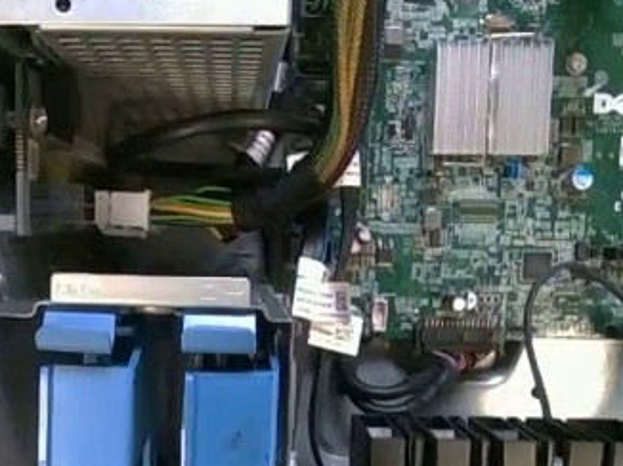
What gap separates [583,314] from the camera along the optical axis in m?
0.320

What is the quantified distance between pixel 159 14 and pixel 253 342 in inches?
2.80

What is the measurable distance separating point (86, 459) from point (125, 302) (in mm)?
37

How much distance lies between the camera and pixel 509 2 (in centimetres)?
31.4

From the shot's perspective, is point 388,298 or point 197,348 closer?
point 197,348

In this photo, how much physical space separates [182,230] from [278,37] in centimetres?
10.8

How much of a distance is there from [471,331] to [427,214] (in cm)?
5.0

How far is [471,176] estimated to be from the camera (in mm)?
313

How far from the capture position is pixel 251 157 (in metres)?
0.305

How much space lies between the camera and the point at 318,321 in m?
0.246

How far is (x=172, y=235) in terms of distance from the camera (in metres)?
0.254

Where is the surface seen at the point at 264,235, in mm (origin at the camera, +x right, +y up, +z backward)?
(-18, -1, -290)

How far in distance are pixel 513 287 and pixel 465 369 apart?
0.038m

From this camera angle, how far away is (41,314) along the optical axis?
0.540 ft

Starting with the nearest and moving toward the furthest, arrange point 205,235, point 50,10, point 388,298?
point 50,10 < point 205,235 < point 388,298

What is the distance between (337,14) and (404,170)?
9.5 cm

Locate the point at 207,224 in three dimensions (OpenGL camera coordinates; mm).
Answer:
(-33, 2, -234)

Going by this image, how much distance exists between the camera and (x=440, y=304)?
313 mm

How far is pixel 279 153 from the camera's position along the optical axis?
1.027 ft

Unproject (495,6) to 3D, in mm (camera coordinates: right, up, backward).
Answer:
(69, 86, -313)

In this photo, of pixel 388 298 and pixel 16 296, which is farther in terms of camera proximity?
pixel 388 298

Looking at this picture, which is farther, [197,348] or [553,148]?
[553,148]

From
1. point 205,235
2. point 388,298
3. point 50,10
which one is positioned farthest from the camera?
point 388,298
